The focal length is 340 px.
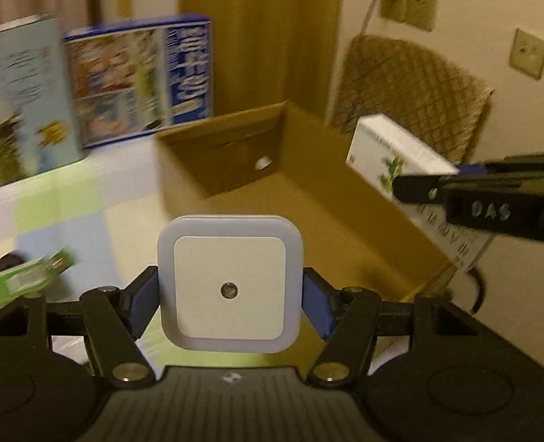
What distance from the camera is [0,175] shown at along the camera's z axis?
0.45 meters

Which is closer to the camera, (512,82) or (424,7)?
(512,82)

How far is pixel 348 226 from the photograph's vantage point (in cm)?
48.0

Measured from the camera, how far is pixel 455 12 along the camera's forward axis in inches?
23.50

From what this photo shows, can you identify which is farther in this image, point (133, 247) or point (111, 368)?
point (133, 247)

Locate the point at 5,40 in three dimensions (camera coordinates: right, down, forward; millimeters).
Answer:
(-383, -259, 334)

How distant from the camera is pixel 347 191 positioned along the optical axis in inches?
18.06

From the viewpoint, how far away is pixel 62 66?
1.396 feet

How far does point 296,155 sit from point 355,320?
1.480ft

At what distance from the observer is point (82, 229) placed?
0.43 metres

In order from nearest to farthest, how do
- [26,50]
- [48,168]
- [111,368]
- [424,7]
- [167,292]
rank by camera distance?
1. [111,368]
2. [167,292]
3. [26,50]
4. [48,168]
5. [424,7]

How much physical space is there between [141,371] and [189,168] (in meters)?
0.41

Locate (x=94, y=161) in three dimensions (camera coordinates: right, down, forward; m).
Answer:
(-0.317, -0.103, 0.552)

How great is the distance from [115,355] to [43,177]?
0.58 m

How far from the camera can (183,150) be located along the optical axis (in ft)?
1.40

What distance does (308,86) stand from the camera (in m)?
0.95

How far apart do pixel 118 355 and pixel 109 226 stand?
0.42m

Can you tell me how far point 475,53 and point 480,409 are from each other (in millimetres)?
809

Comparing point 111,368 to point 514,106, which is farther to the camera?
point 514,106

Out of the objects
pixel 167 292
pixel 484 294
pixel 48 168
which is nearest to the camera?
pixel 167 292

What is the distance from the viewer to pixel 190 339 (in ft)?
0.44

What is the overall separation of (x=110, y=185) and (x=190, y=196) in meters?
0.25

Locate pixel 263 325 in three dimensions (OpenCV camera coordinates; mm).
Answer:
(-3, 43, 136)
